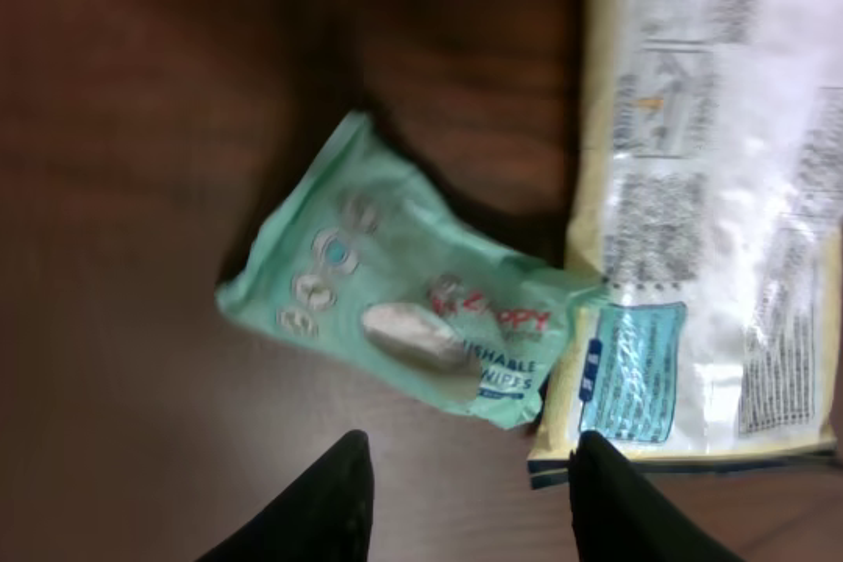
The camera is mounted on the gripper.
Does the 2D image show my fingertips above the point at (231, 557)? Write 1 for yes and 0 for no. 1
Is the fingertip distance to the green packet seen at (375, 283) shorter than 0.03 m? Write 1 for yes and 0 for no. 0
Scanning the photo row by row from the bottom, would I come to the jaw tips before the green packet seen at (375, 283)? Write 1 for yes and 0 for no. 1
